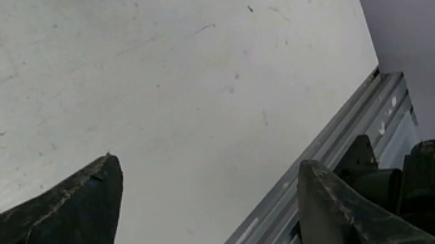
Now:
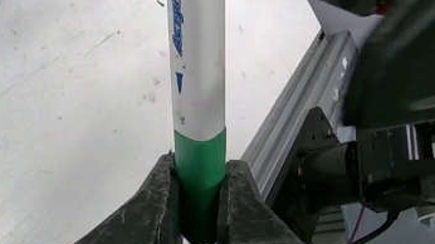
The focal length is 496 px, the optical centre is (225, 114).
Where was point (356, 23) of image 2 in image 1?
[410, 63]
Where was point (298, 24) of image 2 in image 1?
[357, 56]
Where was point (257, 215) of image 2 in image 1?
on the gripper
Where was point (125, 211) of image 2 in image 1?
on the gripper
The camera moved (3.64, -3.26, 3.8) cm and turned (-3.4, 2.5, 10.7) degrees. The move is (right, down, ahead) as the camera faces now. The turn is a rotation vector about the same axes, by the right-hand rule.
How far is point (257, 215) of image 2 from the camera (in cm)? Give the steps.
Same point in image 1: it moves with the camera, so can't triangulate
Estimated depth ~ 9.7 cm
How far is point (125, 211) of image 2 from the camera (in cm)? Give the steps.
Same point in image 1: it moves with the camera, so can't triangulate
Estimated depth ~ 10.0 cm
